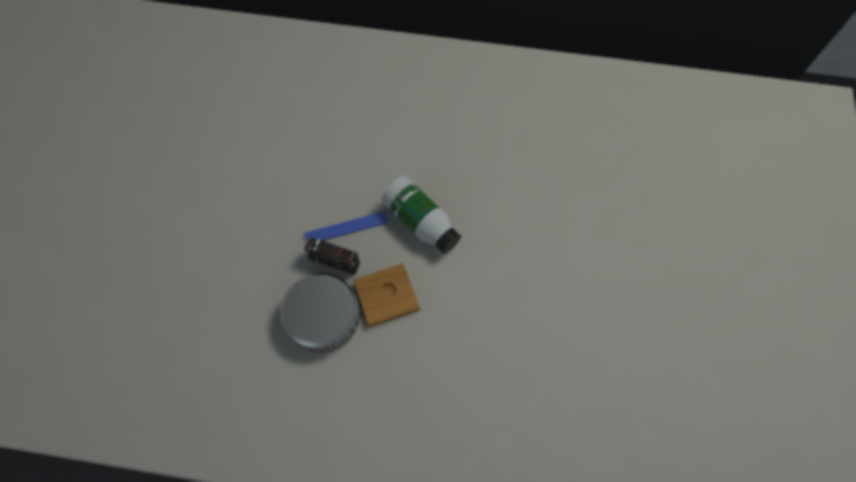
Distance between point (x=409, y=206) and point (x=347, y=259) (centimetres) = 9 cm
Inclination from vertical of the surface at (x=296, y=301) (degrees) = 90°
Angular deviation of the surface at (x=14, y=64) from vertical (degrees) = 90°
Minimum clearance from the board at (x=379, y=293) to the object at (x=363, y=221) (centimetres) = 6 cm
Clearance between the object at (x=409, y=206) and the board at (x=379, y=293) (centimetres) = 3 cm
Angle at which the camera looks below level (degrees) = 67°
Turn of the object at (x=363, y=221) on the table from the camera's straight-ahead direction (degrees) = 73°
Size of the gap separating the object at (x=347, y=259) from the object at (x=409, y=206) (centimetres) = 7 cm
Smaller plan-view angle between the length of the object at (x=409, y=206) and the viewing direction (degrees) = 43°
